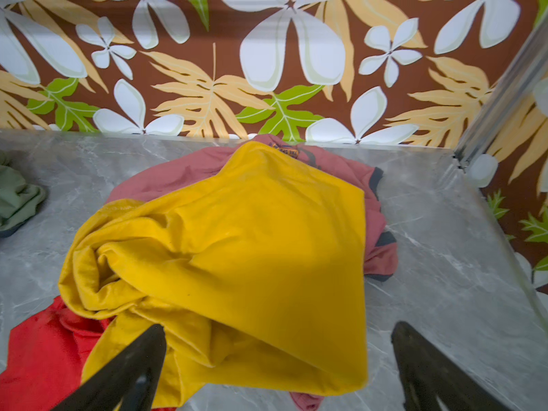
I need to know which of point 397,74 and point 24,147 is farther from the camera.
point 24,147
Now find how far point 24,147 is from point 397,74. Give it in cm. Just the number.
78.7
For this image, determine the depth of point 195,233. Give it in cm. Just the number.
23.7
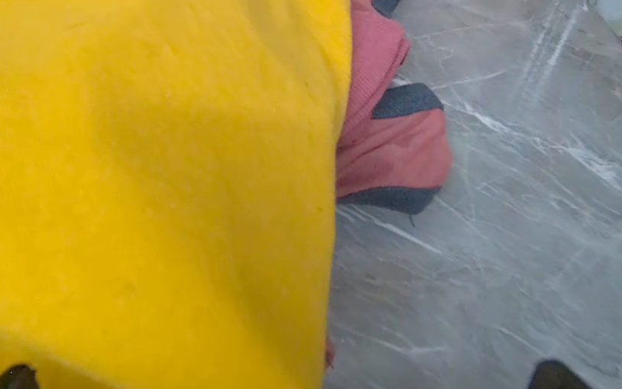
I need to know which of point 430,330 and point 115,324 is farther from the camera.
point 430,330
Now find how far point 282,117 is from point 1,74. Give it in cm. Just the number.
6.5
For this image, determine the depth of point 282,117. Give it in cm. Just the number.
13.3
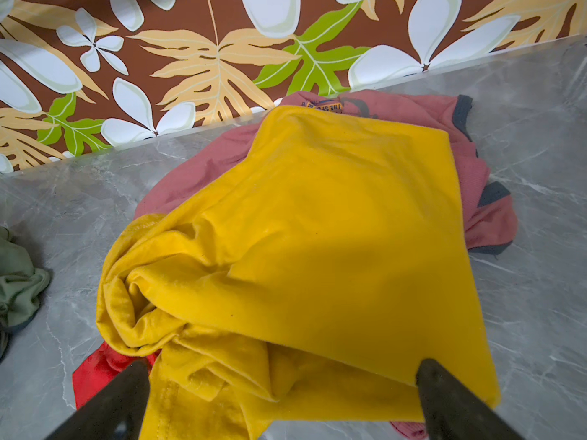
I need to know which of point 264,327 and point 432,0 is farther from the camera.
point 432,0
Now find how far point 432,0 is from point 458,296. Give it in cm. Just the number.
38.5
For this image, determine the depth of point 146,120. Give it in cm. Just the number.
54.2
